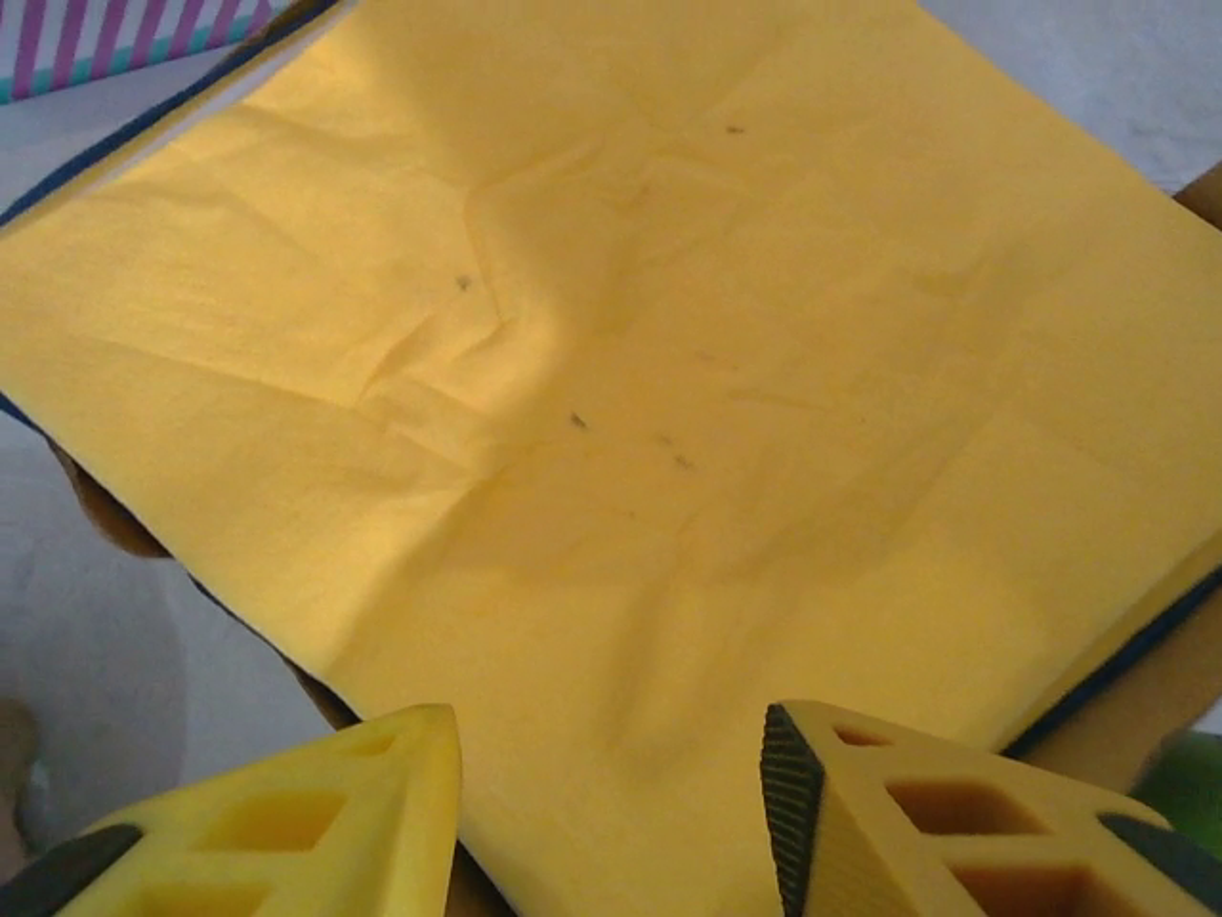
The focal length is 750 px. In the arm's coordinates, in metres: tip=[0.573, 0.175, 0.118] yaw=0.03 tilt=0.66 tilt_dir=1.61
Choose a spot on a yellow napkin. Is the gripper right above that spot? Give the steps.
Yellow napkin: pixel (617, 377)
Spot straight below the gripper: (615, 694)
Gap right in the picture ≈ 0.001 m
Gap up in the picture ≈ 0.065 m
Picture right, in the arm's axes = (cos(yaw), sin(yaw)) = (cos(0.03), sin(0.03)) = (1.000, 0.030)
Picture up, in the arm's axes = (-sin(yaw), cos(yaw)) = (-0.030, 1.000)
Move = gap right × picture right + gap up × picture up = 0.001 × (1.000, 0.030) + 0.065 × (-0.030, 1.000) = (-0.001, 0.065) m
Goal = tip + move = (0.573, 0.175) + (-0.001, 0.065) = (0.572, 0.240) m
Distance to move = √((-0.001)² + 0.065²) = 0.065 m
Lined up (within 0.02 m)? 0.065 ≥ 0.02, so no
